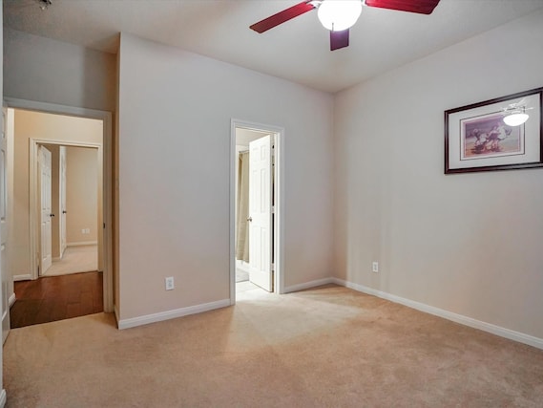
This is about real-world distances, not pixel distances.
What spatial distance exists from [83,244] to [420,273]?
7641 mm

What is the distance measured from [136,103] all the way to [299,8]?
176cm

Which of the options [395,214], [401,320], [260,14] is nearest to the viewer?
[260,14]

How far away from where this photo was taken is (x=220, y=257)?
3210 mm

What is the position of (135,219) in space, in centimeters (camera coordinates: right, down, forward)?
(-126, 14, 275)

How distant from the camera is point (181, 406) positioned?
1.67 m

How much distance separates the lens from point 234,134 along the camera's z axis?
10.7 ft

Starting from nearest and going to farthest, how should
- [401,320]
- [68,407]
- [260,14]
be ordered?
[68,407] → [260,14] → [401,320]

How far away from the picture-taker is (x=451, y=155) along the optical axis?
2833mm

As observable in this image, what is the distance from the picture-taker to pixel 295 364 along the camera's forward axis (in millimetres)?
2087

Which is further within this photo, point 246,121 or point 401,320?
point 246,121

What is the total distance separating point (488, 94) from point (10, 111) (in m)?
5.26

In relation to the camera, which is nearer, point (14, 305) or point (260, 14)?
point (260, 14)

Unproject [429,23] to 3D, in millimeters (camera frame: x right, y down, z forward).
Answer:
(1331, -1514, 2433)

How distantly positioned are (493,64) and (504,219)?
4.47 feet

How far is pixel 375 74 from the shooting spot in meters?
3.45

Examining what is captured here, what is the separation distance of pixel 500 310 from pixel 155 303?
123 inches

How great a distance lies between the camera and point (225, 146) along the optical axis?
3203mm

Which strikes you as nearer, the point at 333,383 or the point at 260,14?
the point at 333,383

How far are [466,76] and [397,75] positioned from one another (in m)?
0.75

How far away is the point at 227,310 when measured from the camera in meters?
3.13

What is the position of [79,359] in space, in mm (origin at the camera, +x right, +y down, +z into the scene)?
(-1409, 1144, 2170)

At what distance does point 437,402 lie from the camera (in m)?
1.69
